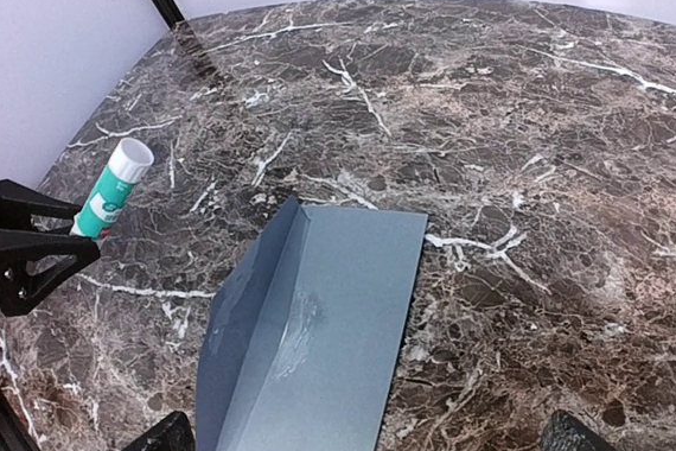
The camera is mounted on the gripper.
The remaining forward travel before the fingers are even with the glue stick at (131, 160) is 12.9 cm.
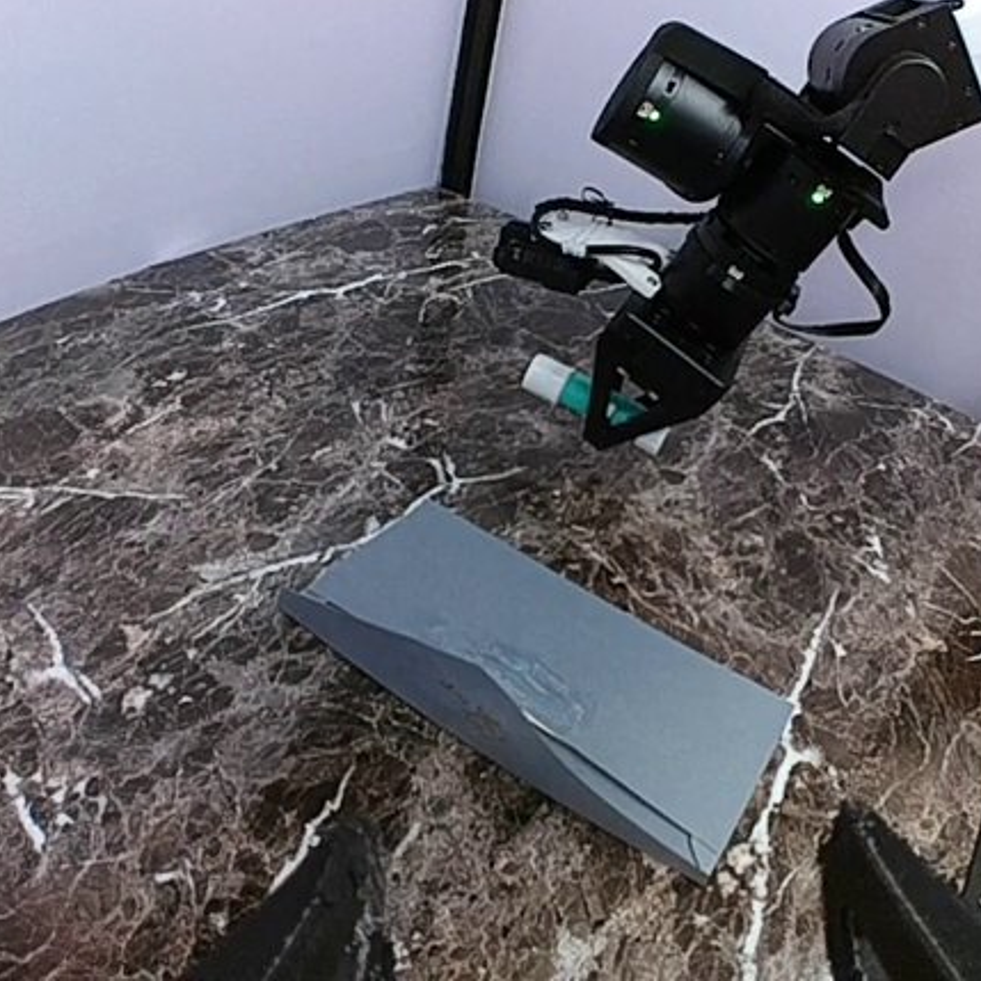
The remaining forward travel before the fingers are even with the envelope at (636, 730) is 17.9 cm.
